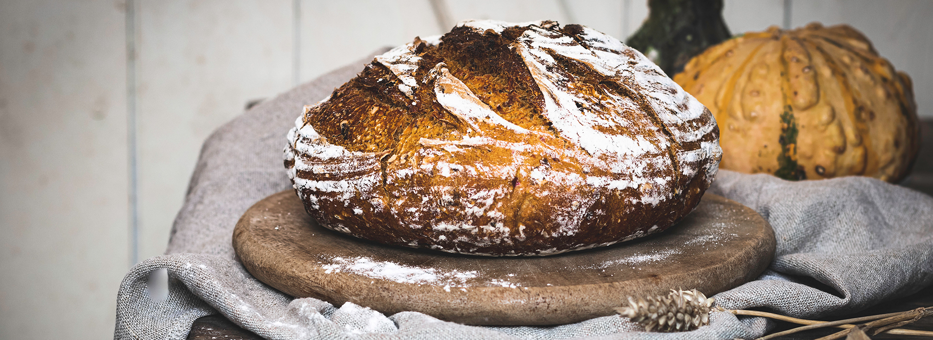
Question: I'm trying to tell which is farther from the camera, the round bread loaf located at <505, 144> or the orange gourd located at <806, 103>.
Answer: the orange gourd

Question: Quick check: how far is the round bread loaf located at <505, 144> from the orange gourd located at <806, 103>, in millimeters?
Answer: 281 mm

